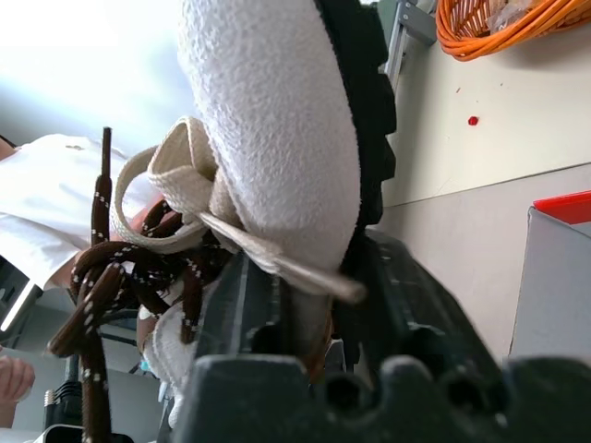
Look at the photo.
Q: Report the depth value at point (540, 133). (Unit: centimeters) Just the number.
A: 29.1
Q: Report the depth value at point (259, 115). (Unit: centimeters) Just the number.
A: 6.2
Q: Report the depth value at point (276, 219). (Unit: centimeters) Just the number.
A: 6.7
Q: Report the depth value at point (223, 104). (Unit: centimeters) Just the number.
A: 6.2
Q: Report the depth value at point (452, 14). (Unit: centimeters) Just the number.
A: 37.0
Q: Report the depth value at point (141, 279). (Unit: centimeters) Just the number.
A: 9.9
